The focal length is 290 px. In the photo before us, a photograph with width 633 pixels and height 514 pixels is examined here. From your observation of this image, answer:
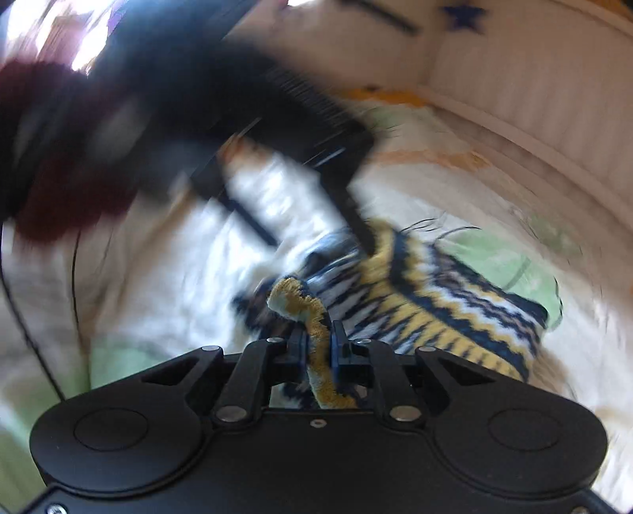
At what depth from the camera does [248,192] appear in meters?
0.374

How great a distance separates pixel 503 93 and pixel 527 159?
31.3cm

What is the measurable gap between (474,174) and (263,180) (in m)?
0.758

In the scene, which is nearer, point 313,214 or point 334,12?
point 313,214

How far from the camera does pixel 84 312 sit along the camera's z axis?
16.4 cm

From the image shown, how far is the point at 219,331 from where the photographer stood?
0.197 m

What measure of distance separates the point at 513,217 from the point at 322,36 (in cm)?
90.5

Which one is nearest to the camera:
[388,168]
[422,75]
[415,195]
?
[415,195]

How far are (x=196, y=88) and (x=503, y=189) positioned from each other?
104.0 cm

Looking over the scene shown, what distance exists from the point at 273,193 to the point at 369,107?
27.03 inches

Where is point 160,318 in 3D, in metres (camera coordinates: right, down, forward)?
(-0.119, 0.044, 0.195)

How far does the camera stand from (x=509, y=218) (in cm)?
63.4

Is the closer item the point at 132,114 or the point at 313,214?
the point at 132,114

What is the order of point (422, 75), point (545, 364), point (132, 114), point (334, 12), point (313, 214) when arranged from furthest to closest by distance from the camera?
point (422, 75) > point (334, 12) > point (313, 214) > point (545, 364) > point (132, 114)

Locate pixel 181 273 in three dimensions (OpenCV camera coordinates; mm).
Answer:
(-118, 11, 233)

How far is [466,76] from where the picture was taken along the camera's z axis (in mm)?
1056

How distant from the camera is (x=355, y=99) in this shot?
92.2 cm

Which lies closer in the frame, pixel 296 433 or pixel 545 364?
pixel 296 433

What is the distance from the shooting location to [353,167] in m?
0.112

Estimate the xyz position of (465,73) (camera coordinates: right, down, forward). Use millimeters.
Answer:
(674, -872, 1053)

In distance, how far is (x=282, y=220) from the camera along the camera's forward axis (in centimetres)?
33.7

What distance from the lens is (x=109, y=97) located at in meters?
0.076

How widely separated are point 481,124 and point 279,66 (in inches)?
51.56
